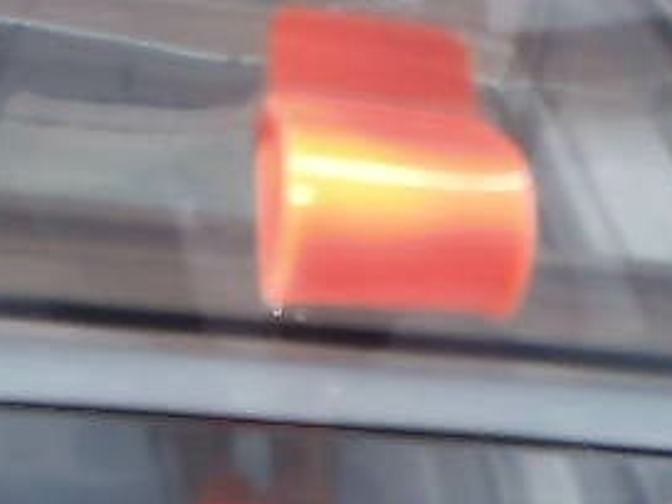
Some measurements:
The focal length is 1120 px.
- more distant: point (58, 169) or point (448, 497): point (448, 497)
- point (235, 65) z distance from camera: 78 mm
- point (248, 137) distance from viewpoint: 79 mm
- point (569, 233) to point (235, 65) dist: 30 mm
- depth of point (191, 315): 86 mm
